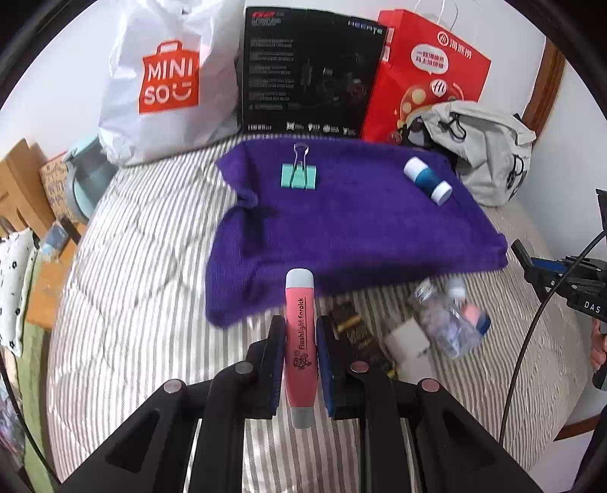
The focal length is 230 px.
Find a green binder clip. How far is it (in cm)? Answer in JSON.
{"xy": [298, 175], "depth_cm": 26.5}
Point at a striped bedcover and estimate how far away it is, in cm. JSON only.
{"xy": [131, 327], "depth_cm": 16.5}
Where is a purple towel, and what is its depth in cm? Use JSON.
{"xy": [367, 228], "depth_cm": 24.8}
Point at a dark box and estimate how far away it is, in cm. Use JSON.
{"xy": [308, 64], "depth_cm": 25.3}
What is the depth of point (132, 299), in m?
0.180
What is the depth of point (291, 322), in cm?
11.7
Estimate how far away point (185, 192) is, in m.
0.263
